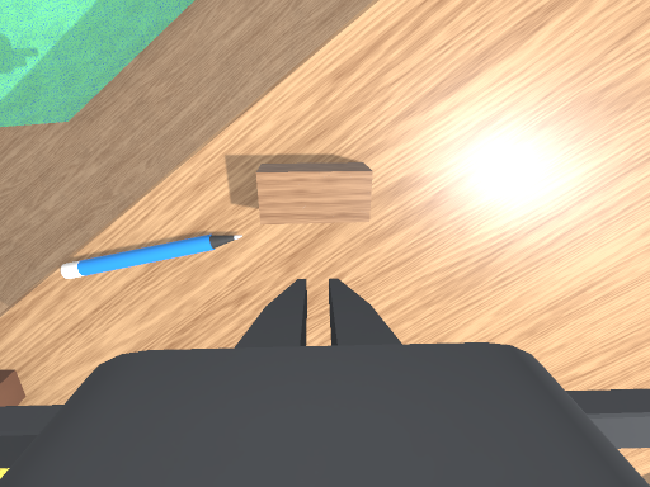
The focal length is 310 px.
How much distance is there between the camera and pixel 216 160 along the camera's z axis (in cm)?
20.2

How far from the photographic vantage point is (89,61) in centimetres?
73.1

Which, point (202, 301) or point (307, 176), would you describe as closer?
point (307, 176)

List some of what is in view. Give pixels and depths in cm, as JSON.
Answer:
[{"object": "block", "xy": [314, 193], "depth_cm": 18.7}, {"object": "marker", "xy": [145, 255], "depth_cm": 21.3}]

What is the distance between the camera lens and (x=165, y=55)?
0.870 m

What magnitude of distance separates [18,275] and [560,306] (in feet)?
5.013

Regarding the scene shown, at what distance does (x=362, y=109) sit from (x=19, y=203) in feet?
4.212

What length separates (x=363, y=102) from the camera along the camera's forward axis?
0.640ft

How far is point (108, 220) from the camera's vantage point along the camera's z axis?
3.429 ft

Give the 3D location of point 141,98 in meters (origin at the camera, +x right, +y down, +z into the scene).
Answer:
(-0.532, -0.422, 0.908)

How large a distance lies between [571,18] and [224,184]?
234mm

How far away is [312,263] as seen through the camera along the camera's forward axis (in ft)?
0.782

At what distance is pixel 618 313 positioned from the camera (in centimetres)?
28.4

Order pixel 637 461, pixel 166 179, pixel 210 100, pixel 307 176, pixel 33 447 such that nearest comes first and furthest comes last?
pixel 33 447
pixel 307 176
pixel 166 179
pixel 637 461
pixel 210 100

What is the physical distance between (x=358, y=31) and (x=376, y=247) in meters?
0.139

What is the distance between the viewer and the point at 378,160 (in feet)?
0.690

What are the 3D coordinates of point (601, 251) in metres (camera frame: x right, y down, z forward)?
(0.225, 0.007, 0.255)

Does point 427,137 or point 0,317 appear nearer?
point 427,137
